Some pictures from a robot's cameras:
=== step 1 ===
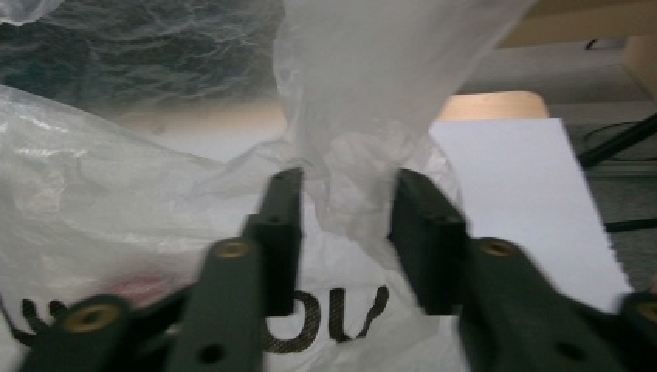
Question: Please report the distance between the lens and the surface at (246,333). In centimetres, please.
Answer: 5.2 cm

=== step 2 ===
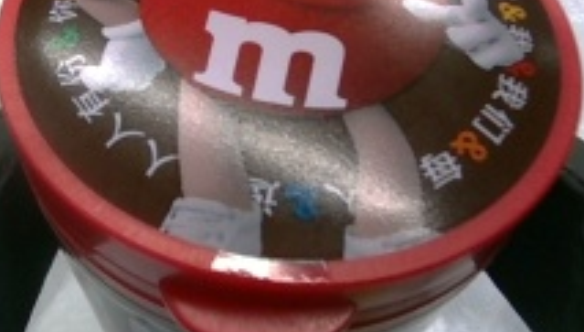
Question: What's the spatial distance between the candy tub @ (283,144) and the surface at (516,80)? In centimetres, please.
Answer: 2.9 cm

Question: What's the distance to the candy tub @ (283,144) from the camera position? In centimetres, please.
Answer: 6.2 cm

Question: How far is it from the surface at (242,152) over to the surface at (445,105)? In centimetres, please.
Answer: 2.3 cm

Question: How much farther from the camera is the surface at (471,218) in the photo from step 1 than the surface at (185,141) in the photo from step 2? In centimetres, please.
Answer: 19.7 cm

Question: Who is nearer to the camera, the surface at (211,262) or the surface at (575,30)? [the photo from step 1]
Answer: the surface at (211,262)

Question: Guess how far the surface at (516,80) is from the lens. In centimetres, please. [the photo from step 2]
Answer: 7.1 cm

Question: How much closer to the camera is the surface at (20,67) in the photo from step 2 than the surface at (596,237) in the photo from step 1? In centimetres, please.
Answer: 15.8 cm

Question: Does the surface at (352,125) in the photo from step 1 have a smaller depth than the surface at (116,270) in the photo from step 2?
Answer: no

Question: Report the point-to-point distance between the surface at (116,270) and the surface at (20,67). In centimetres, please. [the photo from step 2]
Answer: 2.5 cm

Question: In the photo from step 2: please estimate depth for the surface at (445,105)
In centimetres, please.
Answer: 6.8 cm

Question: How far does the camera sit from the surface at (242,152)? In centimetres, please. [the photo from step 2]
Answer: 6.1 cm

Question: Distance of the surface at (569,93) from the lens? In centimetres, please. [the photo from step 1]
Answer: 157.9 cm

